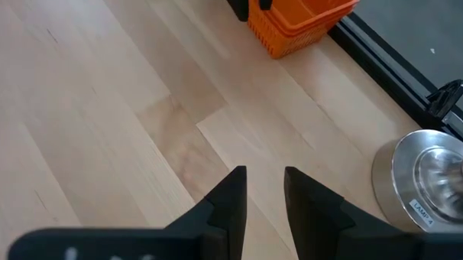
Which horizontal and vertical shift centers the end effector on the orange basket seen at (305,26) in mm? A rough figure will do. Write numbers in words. right: sixty-one millimetres, then up: seventy-five millimetres
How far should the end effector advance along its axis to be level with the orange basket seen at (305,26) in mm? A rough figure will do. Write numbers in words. two hundred eight millimetres
